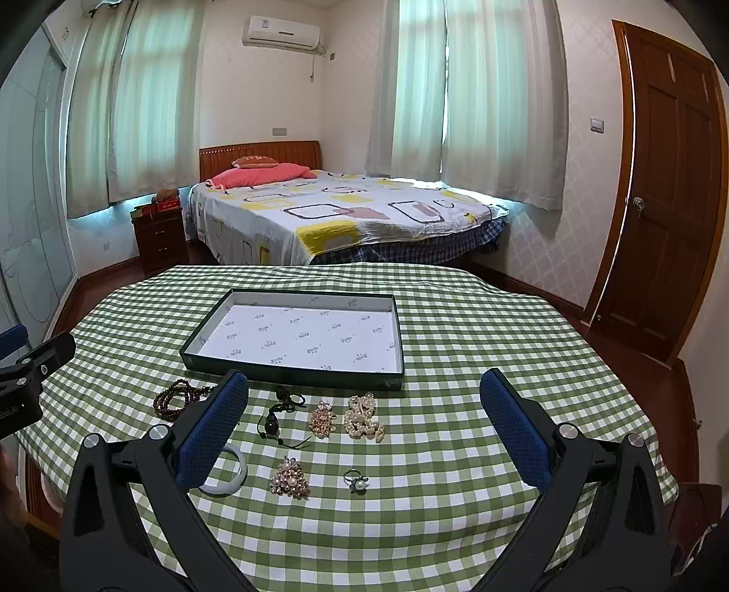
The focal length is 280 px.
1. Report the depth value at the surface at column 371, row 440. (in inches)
~11.5 in
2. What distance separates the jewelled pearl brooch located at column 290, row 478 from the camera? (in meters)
~0.225 m
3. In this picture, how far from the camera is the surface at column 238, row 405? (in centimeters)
~9.7 cm
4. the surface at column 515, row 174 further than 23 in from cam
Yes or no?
yes
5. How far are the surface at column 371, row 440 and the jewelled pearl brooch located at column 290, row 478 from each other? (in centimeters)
~10.6 cm
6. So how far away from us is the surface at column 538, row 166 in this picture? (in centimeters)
~130.1 cm
